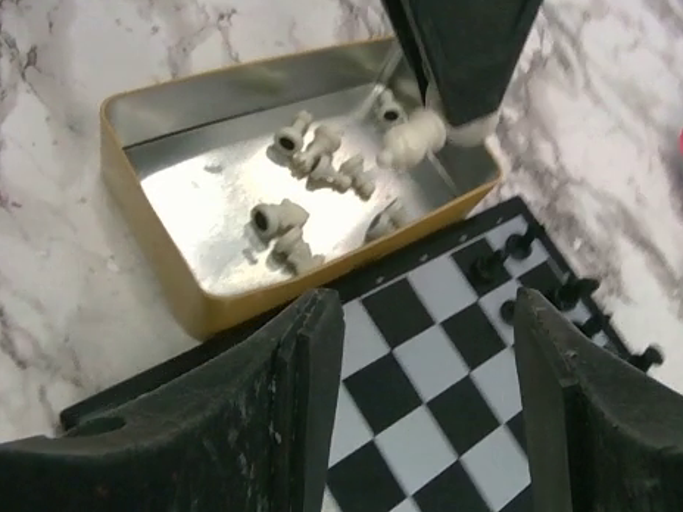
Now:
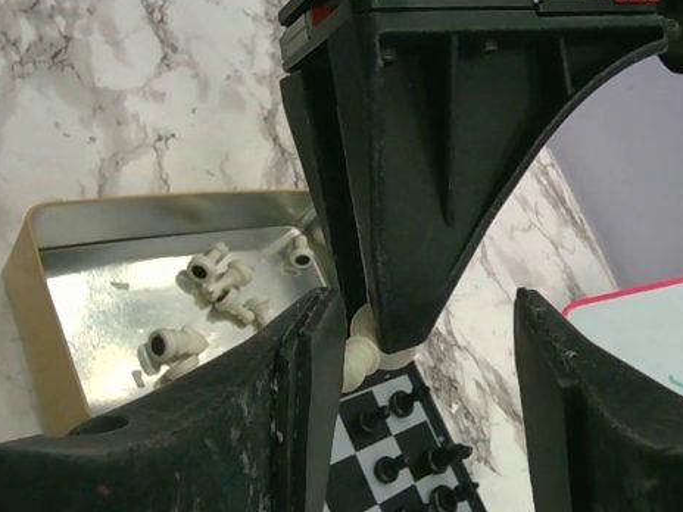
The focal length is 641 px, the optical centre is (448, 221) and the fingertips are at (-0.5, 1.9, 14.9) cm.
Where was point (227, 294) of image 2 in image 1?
[320, 162]
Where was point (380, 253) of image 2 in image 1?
[423, 19]
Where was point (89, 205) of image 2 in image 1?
[158, 91]
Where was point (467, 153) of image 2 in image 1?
out of view
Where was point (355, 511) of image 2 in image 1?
[486, 354]
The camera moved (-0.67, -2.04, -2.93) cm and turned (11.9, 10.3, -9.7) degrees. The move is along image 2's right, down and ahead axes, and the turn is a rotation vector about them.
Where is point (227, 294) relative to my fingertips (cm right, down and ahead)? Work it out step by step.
In image 1: (320, 162)
Lens distortion: small
With the camera's turn undone = (320, 162) rotated by (-11.9, -10.3, 9.7) degrees = (196, 264)
Disparity in x = 196 − 227 = -31 px
Pixels from centre = 196 − 448 = -252 px
Depth = (focal length × move right − pixels from centre × move ahead) ÷ disparity = (641 × (-0.67) − (-252) × (-2.93)) ÷ (-31) = (-429.47 − 738.36) ÷ (-31) = -1167.83 ÷ (-31) = 37.7 cm
Right of the camera = (x − centre x) × depth ÷ focal length = (227 − 448) × 37.7 ÷ 641 = -13.0 cm
Down from the camera = (y − centre y) × depth ÷ focal length = (294 − 221) × 37.7 ÷ 641 = 4.3 cm
From the fingertips = (right, down, depth) − fingertips = (-13.0, 4.3, 37.7) − (-0.5, 1.9, 14.9) = (-12.5, 2.4, 22.8) cm
Between the fingers? no
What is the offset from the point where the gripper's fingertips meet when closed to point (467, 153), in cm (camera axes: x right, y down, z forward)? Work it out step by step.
In image 1: out of view, so can't triangulate
Depth ≈ 16.5 cm
Right of the camera = (x − centre x) × depth ÷ focal length = (467 − 448) × 16.5 ÷ 641 = 0.5 cm
Down from the camera = (y − centre y) × depth ÷ focal length = (153 − 221) × 16.5 ÷ 641 = -1.8 cm
From the fingertips = (right, down, depth) − fingertips = (0.5, -1.8, 16.5) − (-0.5, 1.9, 14.9) = (1.0, -3.7, 1.6) cm
Between the fingers? no
